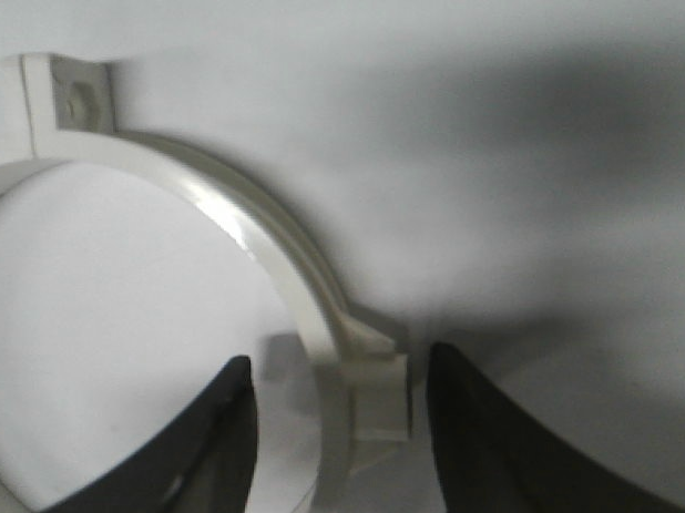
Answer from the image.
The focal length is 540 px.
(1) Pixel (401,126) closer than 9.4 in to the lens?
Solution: yes
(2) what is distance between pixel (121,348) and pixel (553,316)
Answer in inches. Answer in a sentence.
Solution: The Euclidean distance from pixel (121,348) to pixel (553,316) measures 3.9 in.
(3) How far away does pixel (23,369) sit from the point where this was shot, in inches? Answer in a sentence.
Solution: Looking through the camera, pixel (23,369) is about 5.4 in away.
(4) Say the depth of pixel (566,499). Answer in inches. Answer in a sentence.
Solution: The distance from the camera to pixel (566,499) is 2.5 in.
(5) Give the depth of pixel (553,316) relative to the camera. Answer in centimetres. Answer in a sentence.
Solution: Looking through the camera, pixel (553,316) is about 11.5 cm away.
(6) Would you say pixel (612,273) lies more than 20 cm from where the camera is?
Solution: no
